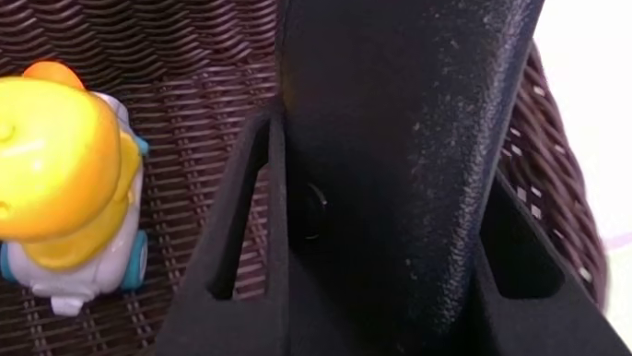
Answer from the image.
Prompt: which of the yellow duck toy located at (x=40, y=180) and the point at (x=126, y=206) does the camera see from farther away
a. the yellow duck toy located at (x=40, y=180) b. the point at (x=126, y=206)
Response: b

